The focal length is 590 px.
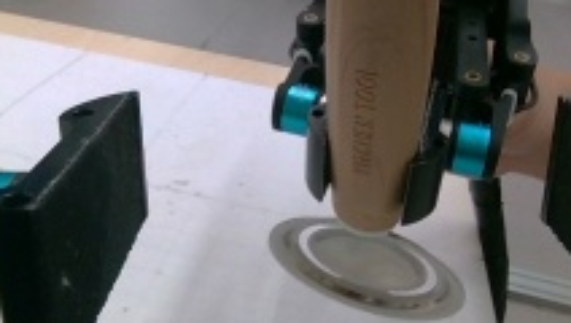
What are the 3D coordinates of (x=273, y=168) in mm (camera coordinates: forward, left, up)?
(453, 9, -4)

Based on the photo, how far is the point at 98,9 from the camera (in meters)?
2.522

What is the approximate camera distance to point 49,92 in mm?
505

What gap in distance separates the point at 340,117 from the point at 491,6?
10.8 centimetres

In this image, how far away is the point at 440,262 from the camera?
387mm

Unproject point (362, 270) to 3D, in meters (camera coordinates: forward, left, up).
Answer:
(0.368, -0.047, -0.066)

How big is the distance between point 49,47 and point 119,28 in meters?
1.887

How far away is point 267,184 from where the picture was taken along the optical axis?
43.3cm

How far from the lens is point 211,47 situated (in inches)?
91.02

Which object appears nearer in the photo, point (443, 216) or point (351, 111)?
point (351, 111)

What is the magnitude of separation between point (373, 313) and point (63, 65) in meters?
0.382

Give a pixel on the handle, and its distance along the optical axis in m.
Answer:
(383,9), 0.116 m

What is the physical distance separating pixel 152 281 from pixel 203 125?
0.186m

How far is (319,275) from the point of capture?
359 mm

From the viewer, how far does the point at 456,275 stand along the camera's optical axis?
1.245 feet

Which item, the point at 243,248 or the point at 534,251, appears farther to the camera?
the point at 534,251

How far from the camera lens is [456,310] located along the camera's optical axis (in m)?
0.351

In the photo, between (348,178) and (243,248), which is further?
(243,248)
